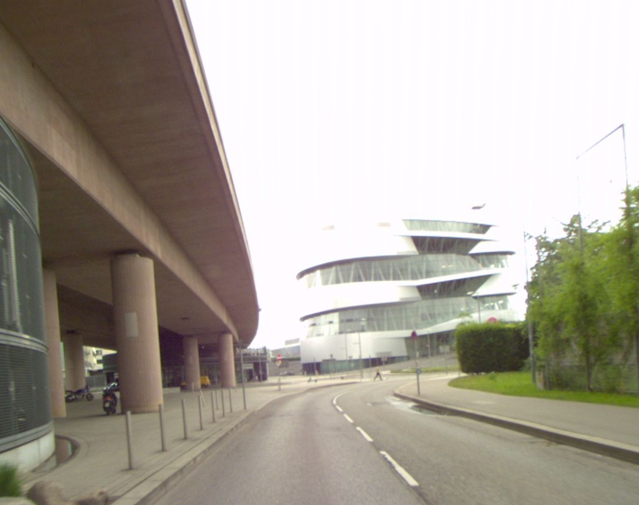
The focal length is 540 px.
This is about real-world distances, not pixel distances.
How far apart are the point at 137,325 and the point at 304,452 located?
650 inches

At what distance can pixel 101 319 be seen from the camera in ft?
209

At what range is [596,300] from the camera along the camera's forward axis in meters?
17.9

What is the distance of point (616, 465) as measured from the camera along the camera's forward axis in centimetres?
780

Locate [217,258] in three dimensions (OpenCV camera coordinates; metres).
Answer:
(-7.64, 0.55, 40.09)

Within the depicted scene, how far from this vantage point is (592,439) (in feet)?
31.9

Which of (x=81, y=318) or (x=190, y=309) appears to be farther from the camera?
(x=81, y=318)

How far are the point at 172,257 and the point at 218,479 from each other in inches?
957

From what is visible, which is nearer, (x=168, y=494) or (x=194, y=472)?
(x=168, y=494)

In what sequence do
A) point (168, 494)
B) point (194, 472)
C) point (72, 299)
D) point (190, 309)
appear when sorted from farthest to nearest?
point (72, 299), point (190, 309), point (194, 472), point (168, 494)

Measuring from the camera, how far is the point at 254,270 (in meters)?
47.6

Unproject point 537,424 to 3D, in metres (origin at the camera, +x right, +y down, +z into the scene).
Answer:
(5.15, 4.06, 12.37)

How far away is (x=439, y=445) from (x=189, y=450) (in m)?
5.33

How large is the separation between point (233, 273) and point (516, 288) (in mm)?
23381

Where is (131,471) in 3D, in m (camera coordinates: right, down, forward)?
(-2.93, 3.32, 7.66)

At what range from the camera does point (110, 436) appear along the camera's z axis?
14942 millimetres

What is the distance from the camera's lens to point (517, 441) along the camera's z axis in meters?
11.3

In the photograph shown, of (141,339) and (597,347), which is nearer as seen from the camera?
(597,347)

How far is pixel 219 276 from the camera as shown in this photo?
154 ft

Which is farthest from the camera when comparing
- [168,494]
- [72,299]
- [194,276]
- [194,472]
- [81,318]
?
[81,318]

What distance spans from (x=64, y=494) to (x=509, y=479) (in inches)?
252

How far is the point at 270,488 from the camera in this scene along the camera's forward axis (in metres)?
7.21

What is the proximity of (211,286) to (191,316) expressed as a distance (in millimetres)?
6396
